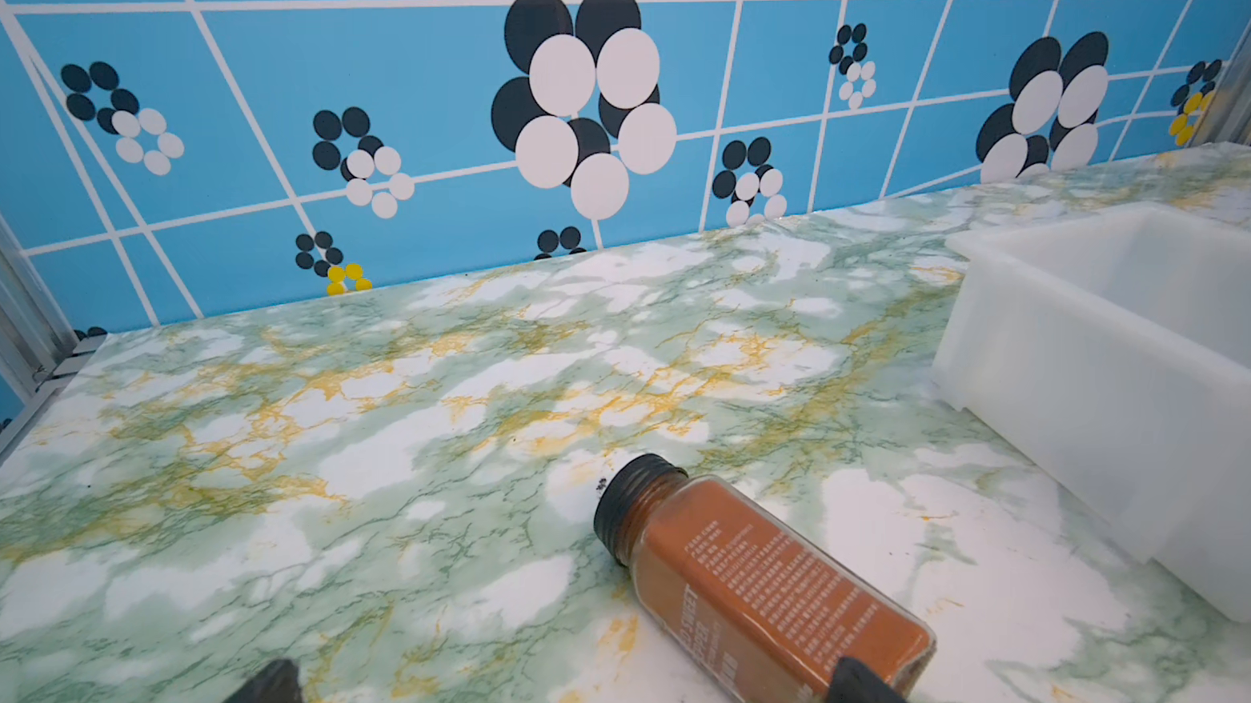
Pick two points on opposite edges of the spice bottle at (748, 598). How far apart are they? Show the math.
True size ≈ 5.2 cm
Edge pixels: (699, 662), (799, 535)
Size in pixels = √((799 − 699)² + (662 − 535)²) = 162 px
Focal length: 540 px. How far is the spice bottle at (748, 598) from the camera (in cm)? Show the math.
Depth = focal length × true size ÷ size in pixels = 540 × 5.2 ÷ 162 = 17.3 cm
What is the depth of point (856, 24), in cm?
47.7
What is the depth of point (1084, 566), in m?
0.211
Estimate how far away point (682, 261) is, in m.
0.446
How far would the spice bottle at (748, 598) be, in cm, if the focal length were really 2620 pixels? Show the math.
Depth = focal length × true size ÷ size in pixels = 2620 × 5.2 ÷ 162 = 84.1 cm
